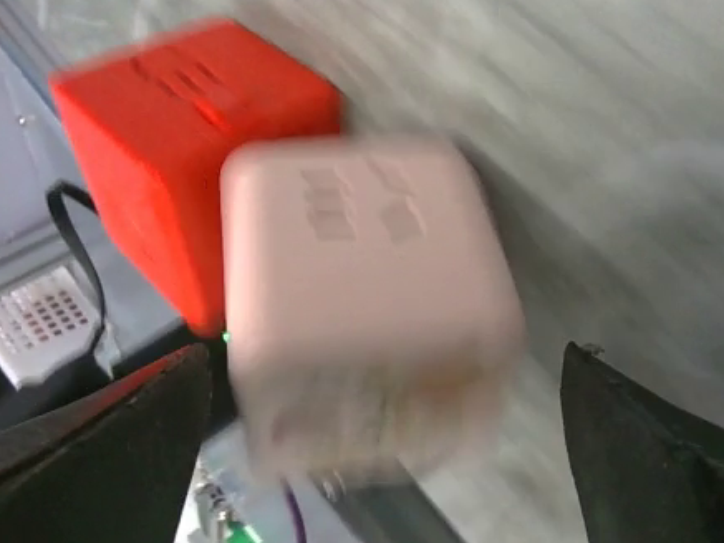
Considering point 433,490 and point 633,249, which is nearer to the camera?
point 633,249

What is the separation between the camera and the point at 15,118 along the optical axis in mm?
519

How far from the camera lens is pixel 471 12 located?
0.133m

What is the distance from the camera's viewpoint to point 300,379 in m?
0.120

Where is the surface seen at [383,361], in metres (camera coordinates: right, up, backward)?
(0.004, -0.017, -0.120)

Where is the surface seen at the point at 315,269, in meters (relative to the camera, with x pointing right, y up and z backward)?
(-0.009, 0.000, -0.126)

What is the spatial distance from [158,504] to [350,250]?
5.9 centimetres

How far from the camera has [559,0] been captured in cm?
11.6

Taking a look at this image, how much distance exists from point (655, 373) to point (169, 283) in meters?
0.135

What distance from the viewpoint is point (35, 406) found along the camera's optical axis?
27.9cm

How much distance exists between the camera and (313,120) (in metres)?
0.182

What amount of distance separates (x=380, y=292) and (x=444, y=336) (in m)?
0.015

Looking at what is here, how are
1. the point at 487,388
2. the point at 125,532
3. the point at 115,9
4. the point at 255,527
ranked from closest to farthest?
the point at 125,532 < the point at 487,388 < the point at 115,9 < the point at 255,527

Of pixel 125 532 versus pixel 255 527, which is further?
pixel 255 527

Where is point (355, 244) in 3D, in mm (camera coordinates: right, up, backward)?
(-1, 5, -131)

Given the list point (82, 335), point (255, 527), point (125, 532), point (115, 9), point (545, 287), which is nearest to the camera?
point (125, 532)

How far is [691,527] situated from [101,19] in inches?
12.05

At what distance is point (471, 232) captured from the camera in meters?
0.135

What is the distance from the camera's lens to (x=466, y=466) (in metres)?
0.244

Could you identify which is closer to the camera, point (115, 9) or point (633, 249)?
point (633, 249)

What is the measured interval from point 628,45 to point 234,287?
84 mm

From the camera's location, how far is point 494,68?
136mm

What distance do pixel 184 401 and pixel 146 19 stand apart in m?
0.183
